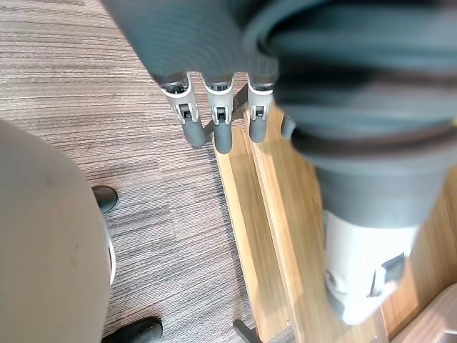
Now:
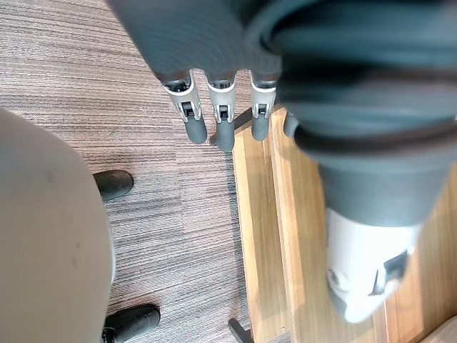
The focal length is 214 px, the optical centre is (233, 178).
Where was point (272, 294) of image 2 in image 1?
[272, 289]
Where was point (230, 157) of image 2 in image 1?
[214, 159]
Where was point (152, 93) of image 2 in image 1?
[125, 103]
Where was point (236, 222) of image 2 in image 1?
[229, 223]
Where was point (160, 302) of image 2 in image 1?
[161, 314]
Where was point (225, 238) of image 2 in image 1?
[219, 240]
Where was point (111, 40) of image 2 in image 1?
[76, 54]
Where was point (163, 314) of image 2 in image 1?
[165, 326]
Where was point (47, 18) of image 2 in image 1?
[5, 39]
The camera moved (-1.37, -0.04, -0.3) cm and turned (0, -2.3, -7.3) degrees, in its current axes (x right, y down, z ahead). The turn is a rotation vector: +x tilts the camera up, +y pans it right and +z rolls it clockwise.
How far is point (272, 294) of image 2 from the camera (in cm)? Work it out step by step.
Match in image 1: (272, 289)
Lens distortion: small
Corrected for the turn = (272, 289) rotated by (0, 2.3, 7.3) degrees = (266, 294)
Shift in x = 266 − 272 = -6 px, too small to triangulate
Estimated depth ≈ 54.5 cm
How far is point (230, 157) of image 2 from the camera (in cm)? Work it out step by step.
Match in image 1: (214, 159)
Lens distortion: small
Corrected for the turn = (214, 159) rotated by (0, 2.3, 7.3) degrees = (225, 157)
Shift in x = 225 − 230 = -5 px, too small to triangulate
Estimated depth ≈ 62.6 cm
